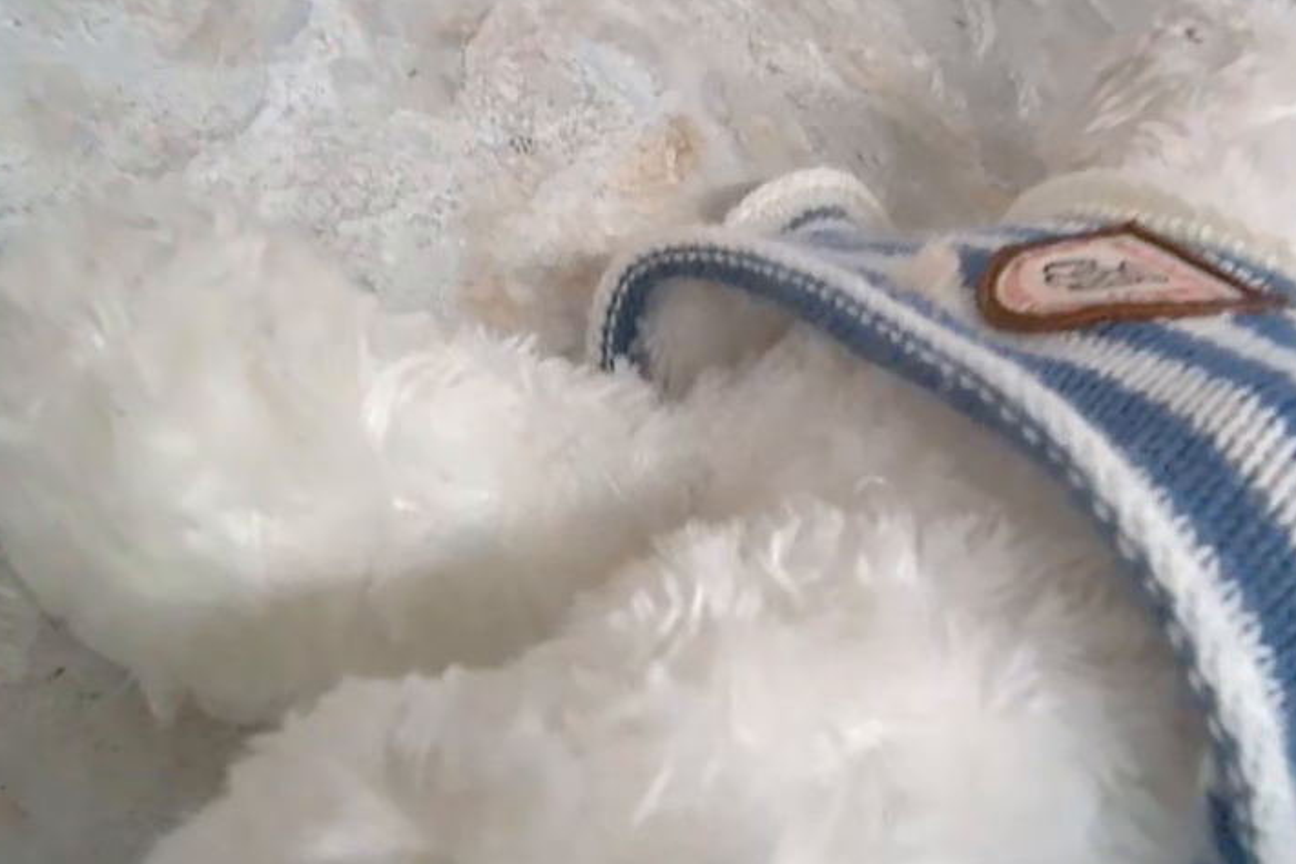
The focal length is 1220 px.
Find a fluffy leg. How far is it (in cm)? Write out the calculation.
Pixel: (299, 493)
Opposite edges: (203, 705), (375, 301)
Size in the image = sqrt((375 - 203)^2 + (705 - 301)^2) = 439 px
Actual size ≈ 5.9 cm
Distance from the camera = focal length * actual size / size in the image = 1220 * 5.9 / 439 = 16.4 cm
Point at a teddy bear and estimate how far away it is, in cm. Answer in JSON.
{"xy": [859, 637], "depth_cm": 12.4}
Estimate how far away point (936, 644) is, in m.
0.13
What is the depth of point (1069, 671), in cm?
13.0
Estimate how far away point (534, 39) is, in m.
0.30
